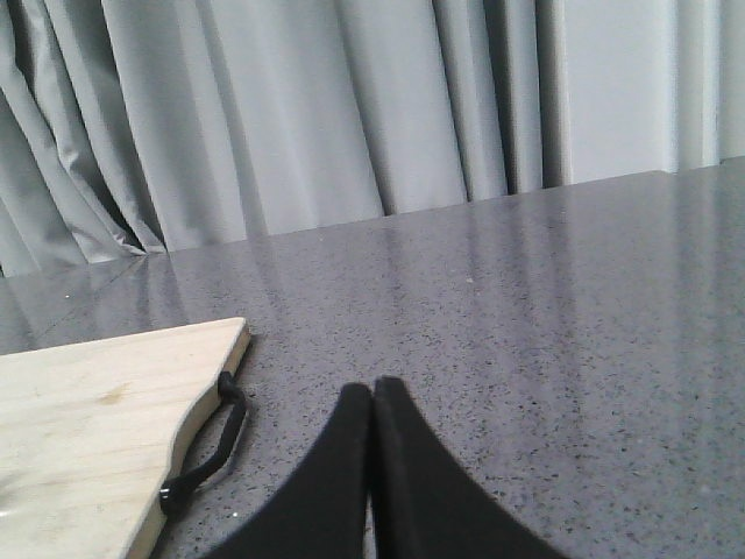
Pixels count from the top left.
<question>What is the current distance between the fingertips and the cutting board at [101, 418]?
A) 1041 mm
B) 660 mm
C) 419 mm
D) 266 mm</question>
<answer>D</answer>
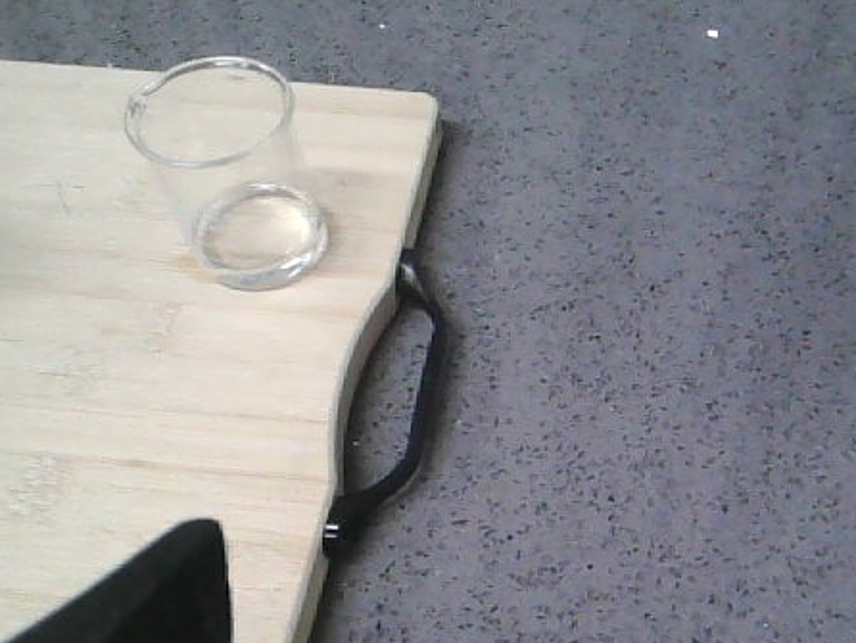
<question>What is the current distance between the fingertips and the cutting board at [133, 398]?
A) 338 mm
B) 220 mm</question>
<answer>B</answer>
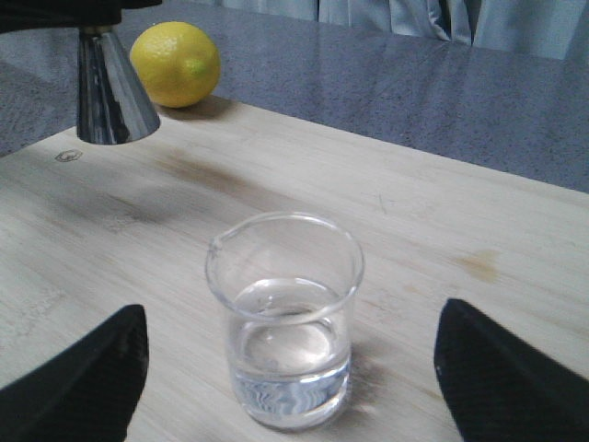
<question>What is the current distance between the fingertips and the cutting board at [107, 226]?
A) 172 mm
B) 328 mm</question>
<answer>A</answer>
